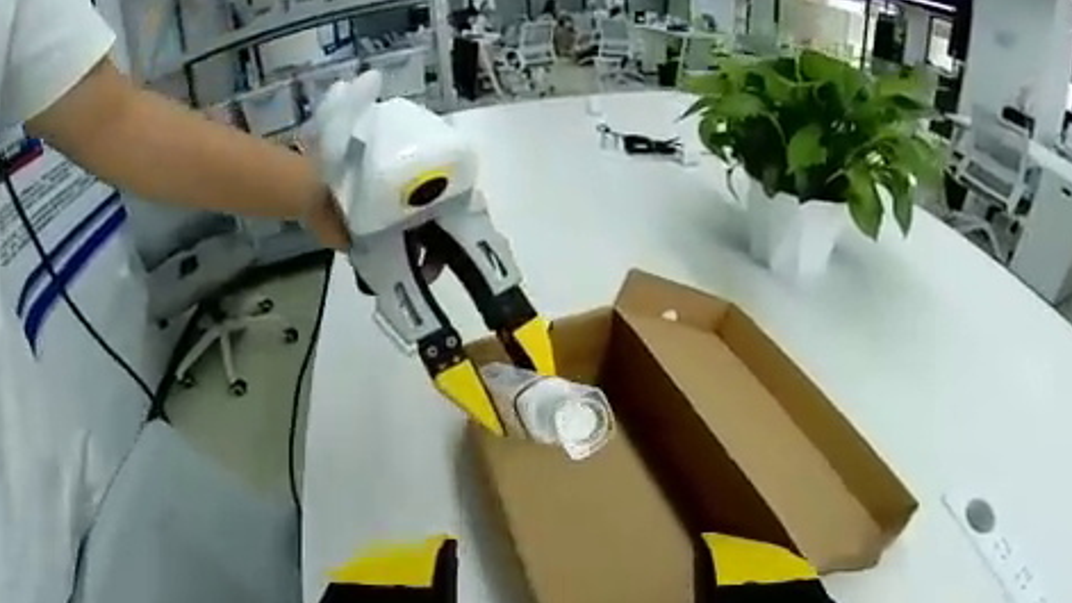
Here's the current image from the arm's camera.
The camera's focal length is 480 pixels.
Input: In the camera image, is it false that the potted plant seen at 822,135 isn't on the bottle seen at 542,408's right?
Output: yes
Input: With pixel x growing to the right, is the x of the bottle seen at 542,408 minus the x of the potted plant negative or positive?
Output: negative
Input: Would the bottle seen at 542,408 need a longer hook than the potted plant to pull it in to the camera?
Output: no
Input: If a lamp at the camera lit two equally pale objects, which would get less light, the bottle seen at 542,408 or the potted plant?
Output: the potted plant
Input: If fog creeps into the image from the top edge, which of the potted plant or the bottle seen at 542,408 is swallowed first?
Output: the potted plant
